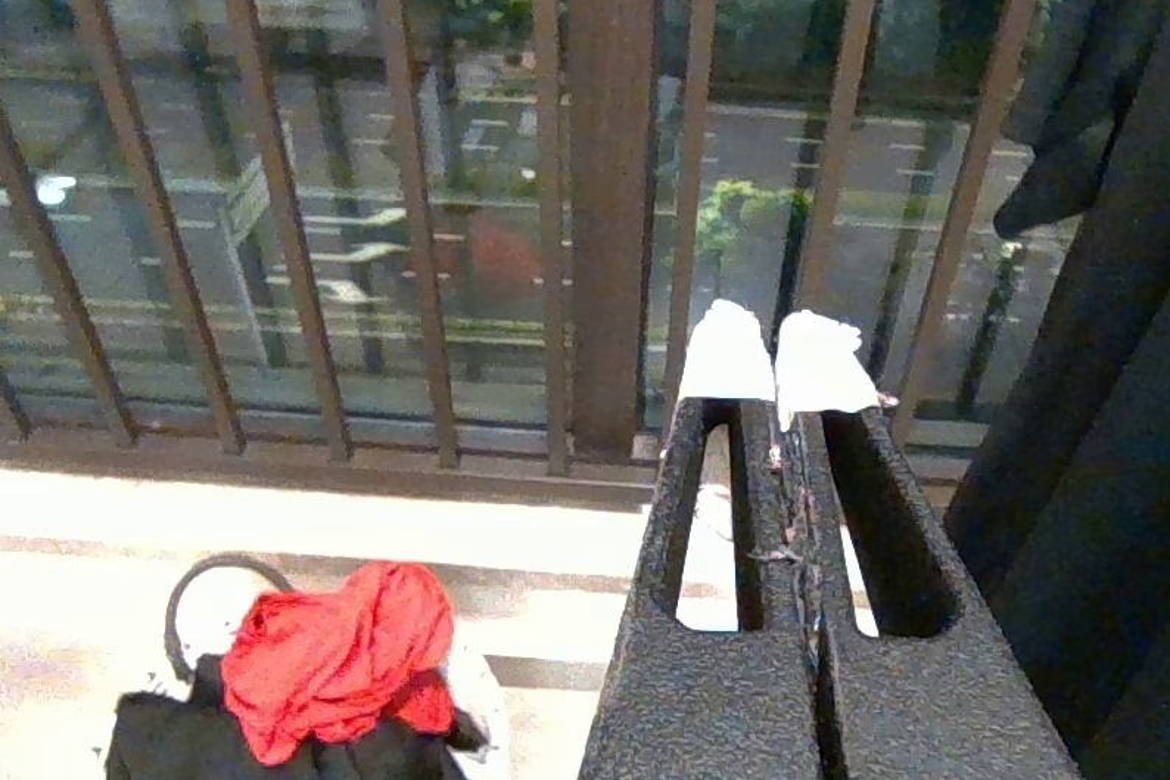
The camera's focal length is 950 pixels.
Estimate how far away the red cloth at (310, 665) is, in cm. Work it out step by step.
Physical size ≈ 20.4 cm
Opposite edges: (225, 681), (449, 640)
Size in pixels = √((449 - 225)² + (681 - 640)²) = 228 px
Distance from the camera = focal length · physical size / size in pixels = 950 · 20.4 / 228 = 85.0 cm
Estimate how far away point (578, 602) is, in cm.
120.4
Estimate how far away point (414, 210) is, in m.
0.963
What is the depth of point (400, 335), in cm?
108.6
